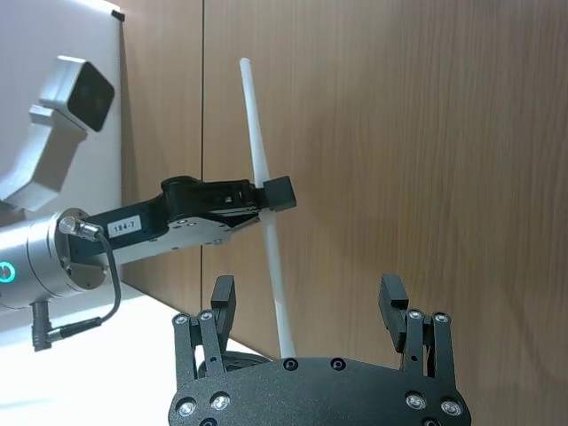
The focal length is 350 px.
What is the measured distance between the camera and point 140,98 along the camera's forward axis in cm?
75.3

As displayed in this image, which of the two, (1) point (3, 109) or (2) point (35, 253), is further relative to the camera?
(1) point (3, 109)

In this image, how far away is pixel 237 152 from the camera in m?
0.56

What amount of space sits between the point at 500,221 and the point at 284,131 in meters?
0.29

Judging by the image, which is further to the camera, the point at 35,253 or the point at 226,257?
the point at 226,257

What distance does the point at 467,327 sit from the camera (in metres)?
0.34

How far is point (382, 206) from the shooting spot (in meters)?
0.40

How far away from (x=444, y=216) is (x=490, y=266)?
0.06m

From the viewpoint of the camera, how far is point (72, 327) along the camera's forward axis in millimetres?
218

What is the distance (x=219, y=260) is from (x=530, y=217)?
46.1 cm

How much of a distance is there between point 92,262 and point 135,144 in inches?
24.85

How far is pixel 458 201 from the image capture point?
34.2 centimetres

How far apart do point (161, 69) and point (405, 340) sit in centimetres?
70.2

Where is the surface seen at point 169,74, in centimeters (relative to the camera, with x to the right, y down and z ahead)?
(-22.4, -26.7, 67.0)

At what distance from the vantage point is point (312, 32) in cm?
44.4

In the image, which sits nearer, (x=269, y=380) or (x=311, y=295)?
(x=269, y=380)

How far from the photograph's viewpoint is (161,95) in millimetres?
696

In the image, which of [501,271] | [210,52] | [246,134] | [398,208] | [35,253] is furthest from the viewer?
[210,52]

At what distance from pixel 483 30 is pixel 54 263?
1.285 ft

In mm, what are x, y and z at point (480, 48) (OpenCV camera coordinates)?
(180, -153, 319)

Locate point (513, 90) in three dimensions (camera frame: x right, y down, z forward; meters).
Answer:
(0.201, -0.108, 0.304)

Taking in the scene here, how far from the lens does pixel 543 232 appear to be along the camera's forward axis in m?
0.30

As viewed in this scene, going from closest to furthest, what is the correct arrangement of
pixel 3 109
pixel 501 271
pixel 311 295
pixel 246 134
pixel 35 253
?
pixel 35 253 → pixel 501 271 → pixel 311 295 → pixel 246 134 → pixel 3 109
